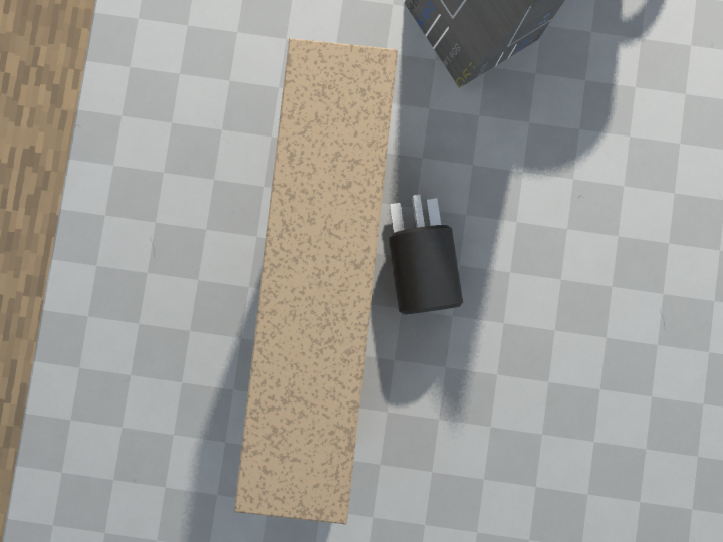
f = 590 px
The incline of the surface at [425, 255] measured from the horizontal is 2°.
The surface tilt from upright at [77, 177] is 90°.
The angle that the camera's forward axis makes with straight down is 3°.
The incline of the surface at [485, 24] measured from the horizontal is 69°.
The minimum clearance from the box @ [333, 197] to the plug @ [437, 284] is 0.7cm.
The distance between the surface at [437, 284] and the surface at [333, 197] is 10.5cm.
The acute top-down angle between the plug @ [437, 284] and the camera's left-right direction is 82°.
